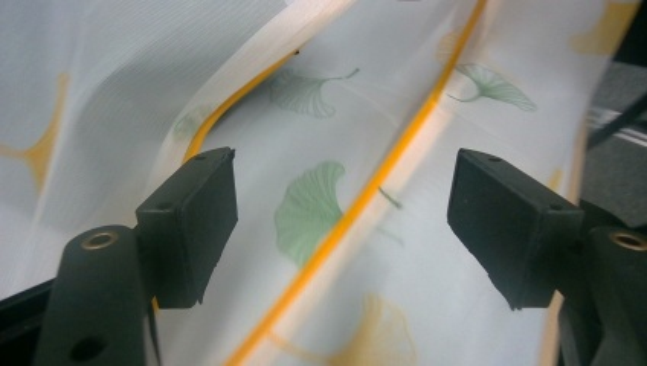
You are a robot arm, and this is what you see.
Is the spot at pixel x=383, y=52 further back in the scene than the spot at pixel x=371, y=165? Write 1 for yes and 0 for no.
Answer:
1
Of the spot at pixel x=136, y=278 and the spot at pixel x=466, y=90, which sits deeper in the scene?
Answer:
The spot at pixel x=466, y=90
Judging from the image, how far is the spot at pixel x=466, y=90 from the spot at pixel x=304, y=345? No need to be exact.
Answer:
182 millimeters
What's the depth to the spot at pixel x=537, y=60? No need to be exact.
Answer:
236 millimeters
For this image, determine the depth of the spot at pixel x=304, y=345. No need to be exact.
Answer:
138 millimeters
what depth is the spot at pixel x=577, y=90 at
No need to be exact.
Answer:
220 millimeters
